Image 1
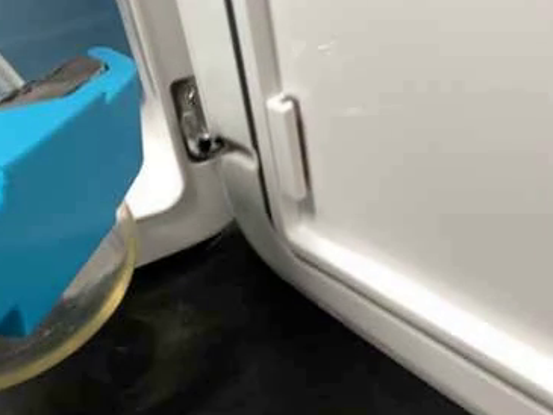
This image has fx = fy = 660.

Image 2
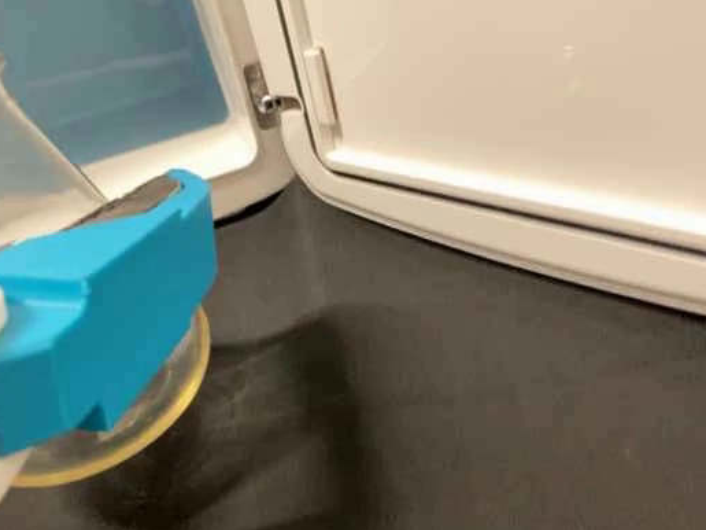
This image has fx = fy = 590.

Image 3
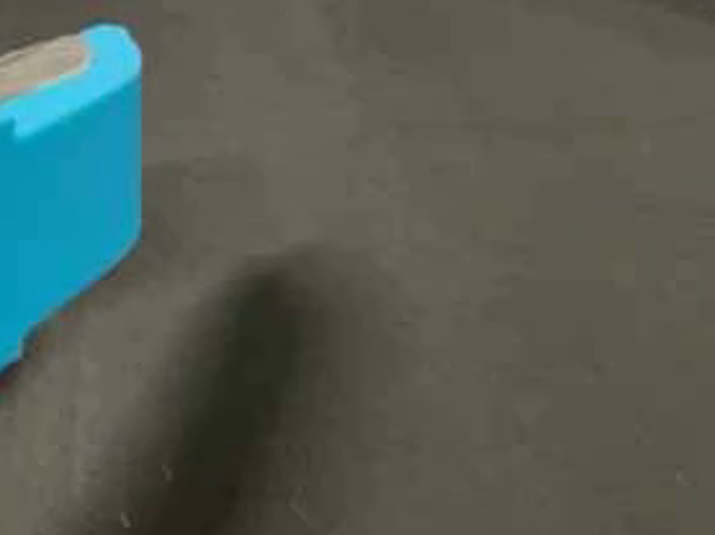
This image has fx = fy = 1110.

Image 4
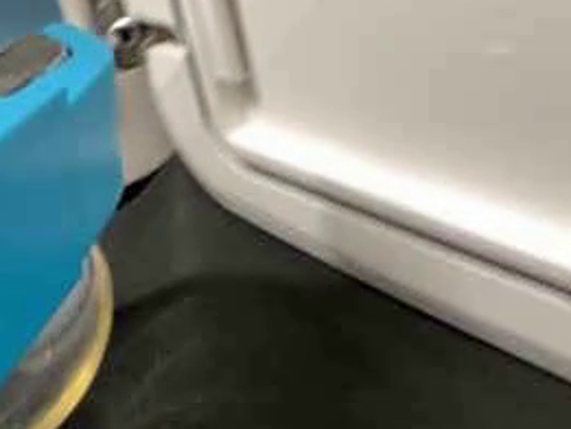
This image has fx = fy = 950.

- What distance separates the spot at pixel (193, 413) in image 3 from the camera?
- Approx. 19.5 centimetres
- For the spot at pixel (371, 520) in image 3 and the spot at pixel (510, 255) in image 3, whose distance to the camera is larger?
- The spot at pixel (510, 255) in image 3
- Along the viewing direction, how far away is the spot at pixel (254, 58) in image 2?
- Approx. 31.5 centimetres
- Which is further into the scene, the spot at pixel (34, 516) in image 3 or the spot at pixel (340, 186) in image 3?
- The spot at pixel (340, 186) in image 3
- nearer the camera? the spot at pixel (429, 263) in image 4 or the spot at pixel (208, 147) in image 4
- The spot at pixel (429, 263) in image 4
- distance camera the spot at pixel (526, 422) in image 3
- Approx. 19.5 centimetres
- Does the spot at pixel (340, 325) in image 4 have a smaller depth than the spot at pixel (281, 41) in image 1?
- No
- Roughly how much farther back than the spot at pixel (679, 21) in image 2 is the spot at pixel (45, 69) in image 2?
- Approx. 20.5 centimetres
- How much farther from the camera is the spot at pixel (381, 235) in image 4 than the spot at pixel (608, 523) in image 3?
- 5.5 centimetres
